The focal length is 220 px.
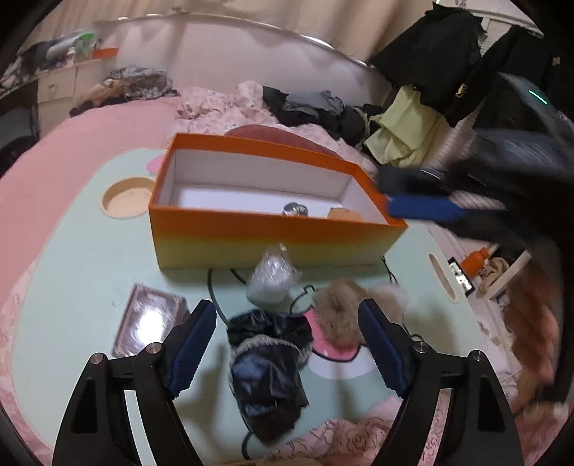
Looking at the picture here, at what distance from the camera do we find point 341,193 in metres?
0.329

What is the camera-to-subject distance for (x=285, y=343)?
124 mm

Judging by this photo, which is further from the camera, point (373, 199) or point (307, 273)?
point (373, 199)

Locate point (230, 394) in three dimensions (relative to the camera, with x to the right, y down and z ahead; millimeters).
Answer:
(-38, 102, 123)

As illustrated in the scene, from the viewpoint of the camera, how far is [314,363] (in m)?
0.157

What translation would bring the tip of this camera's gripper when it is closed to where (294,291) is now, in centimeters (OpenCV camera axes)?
(0.7, 0.9, 7.0)

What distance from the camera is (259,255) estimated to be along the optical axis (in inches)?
7.36

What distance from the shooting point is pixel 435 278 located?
0.975 feet

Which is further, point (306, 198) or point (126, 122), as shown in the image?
point (126, 122)

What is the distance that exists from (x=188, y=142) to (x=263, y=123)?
683mm

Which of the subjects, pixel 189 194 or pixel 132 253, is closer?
pixel 132 253

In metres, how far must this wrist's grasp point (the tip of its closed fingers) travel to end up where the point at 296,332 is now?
0.033

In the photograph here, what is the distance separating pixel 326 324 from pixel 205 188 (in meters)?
0.203

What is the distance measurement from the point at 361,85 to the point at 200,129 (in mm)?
1119

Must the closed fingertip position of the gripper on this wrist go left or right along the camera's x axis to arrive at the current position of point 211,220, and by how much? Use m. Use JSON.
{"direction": "left", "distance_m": 0.050}

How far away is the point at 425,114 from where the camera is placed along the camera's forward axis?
79.1 cm

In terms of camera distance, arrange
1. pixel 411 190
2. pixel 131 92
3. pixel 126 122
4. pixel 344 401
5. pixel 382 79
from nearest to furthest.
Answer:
pixel 411 190 < pixel 344 401 < pixel 126 122 < pixel 131 92 < pixel 382 79

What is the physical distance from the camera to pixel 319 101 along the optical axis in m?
0.986

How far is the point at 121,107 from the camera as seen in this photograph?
29.35 inches

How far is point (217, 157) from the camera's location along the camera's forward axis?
0.230 meters

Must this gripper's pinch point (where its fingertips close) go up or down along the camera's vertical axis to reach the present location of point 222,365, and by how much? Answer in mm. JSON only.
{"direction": "down", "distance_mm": 51}

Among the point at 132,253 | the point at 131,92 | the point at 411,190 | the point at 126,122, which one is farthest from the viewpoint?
the point at 131,92

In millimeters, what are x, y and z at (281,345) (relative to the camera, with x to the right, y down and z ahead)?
(-3, 60, 121)

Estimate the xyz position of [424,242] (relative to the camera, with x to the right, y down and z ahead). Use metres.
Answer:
(0.263, -0.004, 0.363)

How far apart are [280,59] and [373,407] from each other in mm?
1504

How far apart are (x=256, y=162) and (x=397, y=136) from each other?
0.994 m

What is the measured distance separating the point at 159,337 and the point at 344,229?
0.167m
